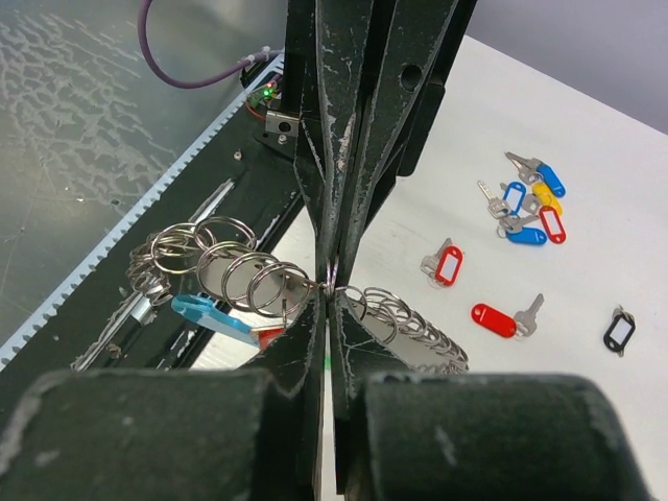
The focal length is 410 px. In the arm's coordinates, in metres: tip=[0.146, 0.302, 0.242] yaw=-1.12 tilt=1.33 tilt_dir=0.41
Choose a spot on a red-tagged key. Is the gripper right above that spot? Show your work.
Red-tagged key: pixel (487, 317)
Where the gripper would land: (285, 383)
Gap right in the picture ~ 0.200 m
Gap up in the picture ~ 0.067 m
Picture right, in the arm's axes = (cos(yaw), sin(yaw)) = (cos(-1.12), sin(-1.12)) = (0.436, -0.900)
Picture up, in the arm's axes = (-sin(yaw), cos(yaw)) = (0.900, 0.436)
Move = gap right * picture right + gap up * picture up = 0.200 * (0.436, -0.900) + 0.067 * (0.900, 0.436) = (0.148, -0.151) m
New position = tip + move = (0.146, 0.302) + (0.148, -0.151) = (0.294, 0.151) m
Length of the move = sqrt(0.148**2 + (-0.151)**2) = 0.211 m
Lined up (within 0.02 m)? 0.211 >= 0.02, so no
